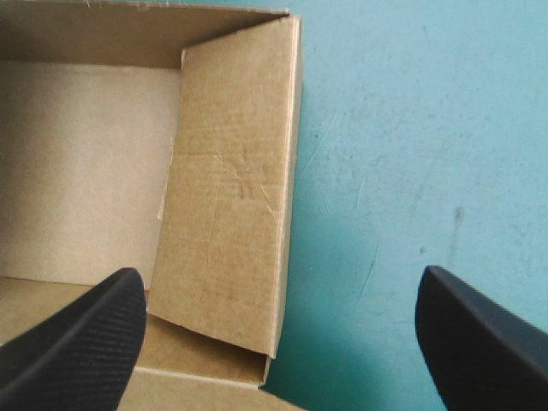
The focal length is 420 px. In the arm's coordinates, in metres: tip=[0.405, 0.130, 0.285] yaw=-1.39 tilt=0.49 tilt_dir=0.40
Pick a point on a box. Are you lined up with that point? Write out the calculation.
Box: at (149, 116)
Where the gripper would land: (303, 258)
Error right in the picture ≈ -0.122 m
Error up in the picture ≈ 0.109 m
Picture right, in the arm's axes = (cos(yaw), sin(yaw)) = (cos(-1.39), sin(-1.39)) = (0.180, -0.984)
Picture up, in the arm's axes = (-sin(yaw), cos(yaw)) = (0.984, 0.180)
Move = error right × picture right + error up × picture up = -0.122 × (0.180, -0.984) + 0.109 × (0.984, 0.180) = (0.085, 0.140) m
Goal = tip + move = (0.405, 0.130) + (0.085, 0.140) = (0.490, 0.270) m
Distance to move = √(0.085² + 0.140²) = 0.164 m
Lined up (within 0.02 m)? 0.164 ≥ 0.02, so no
